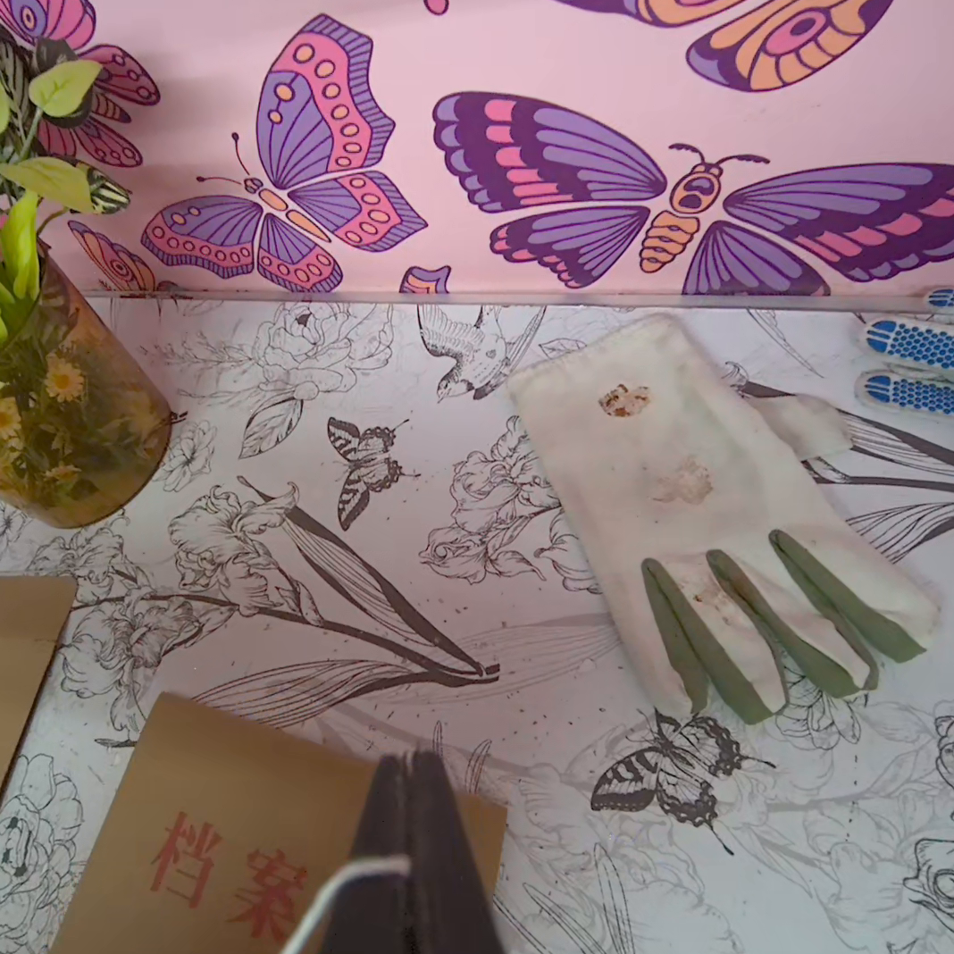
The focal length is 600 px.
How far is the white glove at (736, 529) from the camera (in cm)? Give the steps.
Actual size ≈ 23.8 cm
Edges: (639, 319), (803, 674)
Size in pixels = √((803 - 639)² + (674 - 319)²) = 391 px
Distance = focal length · actual size / size in pixels = 600 · 23.8 / 391 = 36.5 cm
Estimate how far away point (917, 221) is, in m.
0.39
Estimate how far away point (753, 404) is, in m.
0.40
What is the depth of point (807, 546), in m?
0.34
